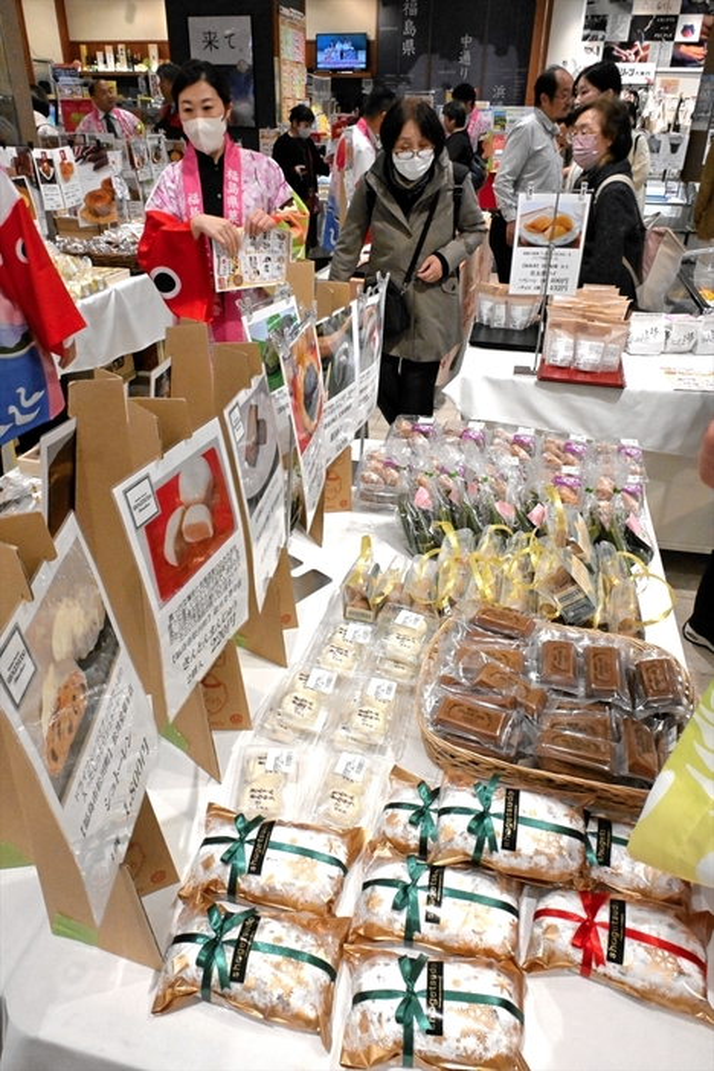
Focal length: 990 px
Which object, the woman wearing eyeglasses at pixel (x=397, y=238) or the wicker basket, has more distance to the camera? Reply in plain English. The farther one is the woman wearing eyeglasses.
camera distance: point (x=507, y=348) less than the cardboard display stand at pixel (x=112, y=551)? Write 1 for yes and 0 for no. 0
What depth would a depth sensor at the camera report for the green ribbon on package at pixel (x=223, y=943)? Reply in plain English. Depth: 109.2cm.
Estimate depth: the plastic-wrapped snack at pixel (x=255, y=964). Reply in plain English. Looks like 107.6cm.
